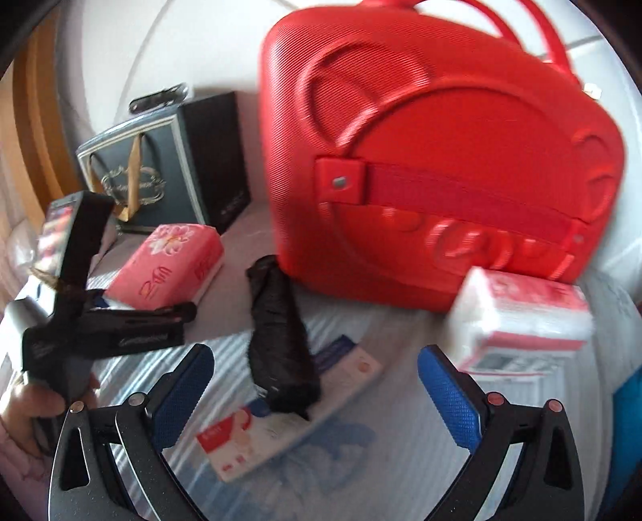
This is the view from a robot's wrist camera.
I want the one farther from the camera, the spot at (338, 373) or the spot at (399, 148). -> spot at (338, 373)
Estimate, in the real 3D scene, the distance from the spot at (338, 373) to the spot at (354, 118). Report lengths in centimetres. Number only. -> 17.9
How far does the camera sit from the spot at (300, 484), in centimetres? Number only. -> 12.6
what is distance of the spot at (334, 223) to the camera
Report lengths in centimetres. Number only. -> 14.1
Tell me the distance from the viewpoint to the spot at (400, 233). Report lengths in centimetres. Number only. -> 13.4
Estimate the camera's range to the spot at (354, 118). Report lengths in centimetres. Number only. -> 9.8
